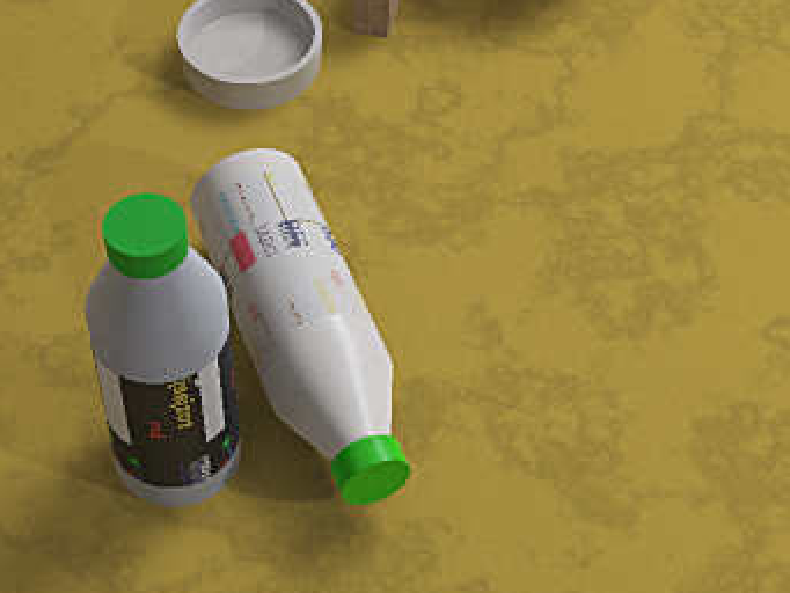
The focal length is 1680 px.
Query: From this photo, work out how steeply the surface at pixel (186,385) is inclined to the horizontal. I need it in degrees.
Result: 90
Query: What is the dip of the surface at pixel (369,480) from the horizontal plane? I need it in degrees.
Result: 89
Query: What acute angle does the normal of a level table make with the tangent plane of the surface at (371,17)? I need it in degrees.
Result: 0
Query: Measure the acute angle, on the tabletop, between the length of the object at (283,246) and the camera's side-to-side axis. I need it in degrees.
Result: 69
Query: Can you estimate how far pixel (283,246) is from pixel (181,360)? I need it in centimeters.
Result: 11
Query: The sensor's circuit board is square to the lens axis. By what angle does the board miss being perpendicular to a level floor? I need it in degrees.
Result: 52
